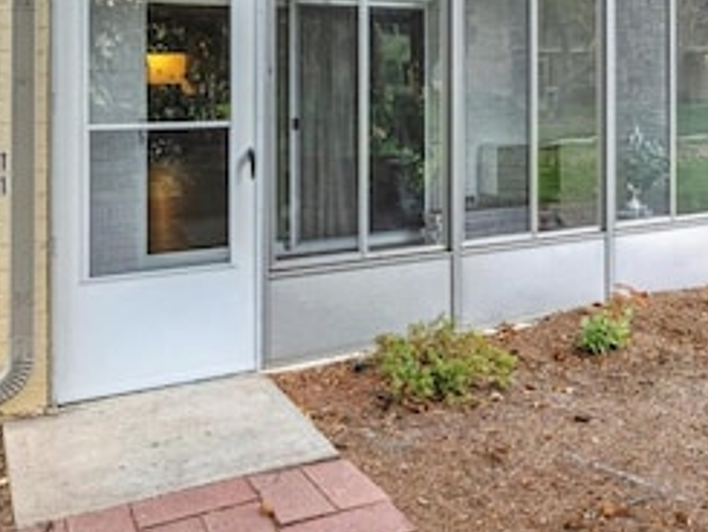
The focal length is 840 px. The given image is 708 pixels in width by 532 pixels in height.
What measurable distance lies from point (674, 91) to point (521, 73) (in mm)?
1450

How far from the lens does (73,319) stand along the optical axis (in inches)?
173

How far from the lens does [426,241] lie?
5272mm

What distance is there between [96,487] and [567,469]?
1985 millimetres

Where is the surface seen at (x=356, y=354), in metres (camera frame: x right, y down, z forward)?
(0.03, 0.49, 5.09)

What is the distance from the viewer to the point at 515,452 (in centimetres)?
400

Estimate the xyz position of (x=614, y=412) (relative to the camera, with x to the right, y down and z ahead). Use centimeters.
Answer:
(135, 73, 446)

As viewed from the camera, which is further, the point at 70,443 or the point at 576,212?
the point at 576,212

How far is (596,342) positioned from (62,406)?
9.89 ft

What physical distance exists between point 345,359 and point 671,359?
6.45 ft

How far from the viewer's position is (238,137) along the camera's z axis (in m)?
4.56

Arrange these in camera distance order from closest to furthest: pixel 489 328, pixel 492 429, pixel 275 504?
1. pixel 275 504
2. pixel 492 429
3. pixel 489 328

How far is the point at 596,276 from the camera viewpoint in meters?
5.91

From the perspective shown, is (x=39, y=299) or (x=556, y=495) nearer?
(x=556, y=495)

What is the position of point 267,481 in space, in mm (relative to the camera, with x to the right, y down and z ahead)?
(-349, 867, 3729)

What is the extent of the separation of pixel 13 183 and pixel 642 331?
3.89 metres

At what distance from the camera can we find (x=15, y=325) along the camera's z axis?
4222 mm

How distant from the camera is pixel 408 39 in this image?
197 inches

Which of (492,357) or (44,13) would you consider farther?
(492,357)

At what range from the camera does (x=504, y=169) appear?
5512 mm

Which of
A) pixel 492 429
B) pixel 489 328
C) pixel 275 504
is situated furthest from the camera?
pixel 489 328

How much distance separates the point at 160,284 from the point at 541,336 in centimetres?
239

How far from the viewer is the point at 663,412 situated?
4.46 metres
